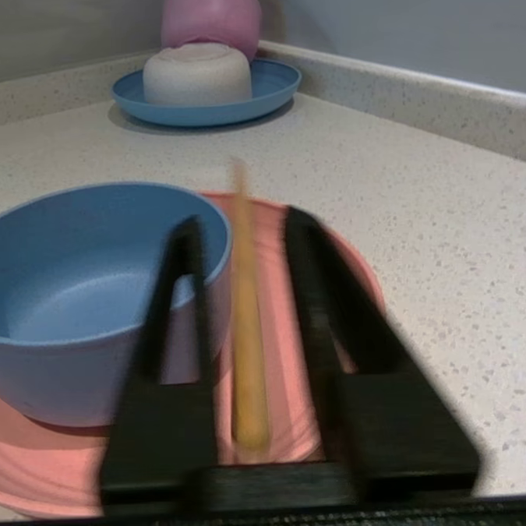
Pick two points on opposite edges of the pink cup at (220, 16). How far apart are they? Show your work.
True size ≈ 10.4 cm
Opposite edges: (163, 8), (260, 23)
Size in pixels = √((260 − 163)² + (23 − 8)²) = 98 px
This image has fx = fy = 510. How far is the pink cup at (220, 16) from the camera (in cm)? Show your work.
Distance from the camera = focal length × true size ÷ size in pixels = 510 × 10.4 ÷ 98 = 54.1 cm
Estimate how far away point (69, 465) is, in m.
0.18
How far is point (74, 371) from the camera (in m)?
0.16
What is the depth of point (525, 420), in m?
0.18
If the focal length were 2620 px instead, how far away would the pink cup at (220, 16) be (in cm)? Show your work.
Distance from the camera = focal length × true size ÷ size in pixels = 2620 × 10.4 ÷ 98 = 278.0 cm
